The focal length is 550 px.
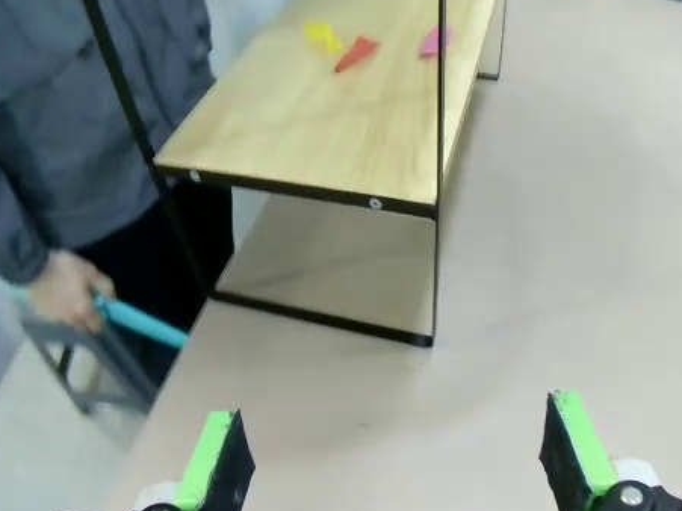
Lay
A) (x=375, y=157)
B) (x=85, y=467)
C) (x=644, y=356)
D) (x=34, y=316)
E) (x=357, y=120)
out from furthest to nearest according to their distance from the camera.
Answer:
(x=85, y=467)
(x=34, y=316)
(x=644, y=356)
(x=357, y=120)
(x=375, y=157)

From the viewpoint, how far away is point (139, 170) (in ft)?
2.039

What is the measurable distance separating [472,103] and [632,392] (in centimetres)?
39.2

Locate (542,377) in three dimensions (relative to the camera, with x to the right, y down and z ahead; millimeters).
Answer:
(156, 95, 401)

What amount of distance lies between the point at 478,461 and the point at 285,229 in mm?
285

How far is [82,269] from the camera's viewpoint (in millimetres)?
605

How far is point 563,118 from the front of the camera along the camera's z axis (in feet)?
1.972

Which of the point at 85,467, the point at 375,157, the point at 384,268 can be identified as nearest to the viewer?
the point at 375,157

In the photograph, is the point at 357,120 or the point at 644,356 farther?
the point at 644,356

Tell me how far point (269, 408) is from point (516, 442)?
187 millimetres

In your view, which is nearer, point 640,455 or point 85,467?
point 640,455

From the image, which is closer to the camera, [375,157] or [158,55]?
[375,157]

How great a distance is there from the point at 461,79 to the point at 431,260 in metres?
0.168

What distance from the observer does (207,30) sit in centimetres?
67.6

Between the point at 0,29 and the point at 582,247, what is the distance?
58.6 centimetres

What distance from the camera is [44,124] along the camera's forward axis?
503 mm

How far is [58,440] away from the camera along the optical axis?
52.08 inches

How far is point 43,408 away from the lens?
138.8 cm

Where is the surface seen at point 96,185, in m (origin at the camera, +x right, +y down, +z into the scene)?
(-0.279, -0.079, 0.580)

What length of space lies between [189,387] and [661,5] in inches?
37.93

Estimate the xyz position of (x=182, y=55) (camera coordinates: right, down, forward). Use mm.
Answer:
(-194, -243, 620)

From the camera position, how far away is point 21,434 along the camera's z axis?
133.6 centimetres

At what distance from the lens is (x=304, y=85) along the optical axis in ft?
1.314
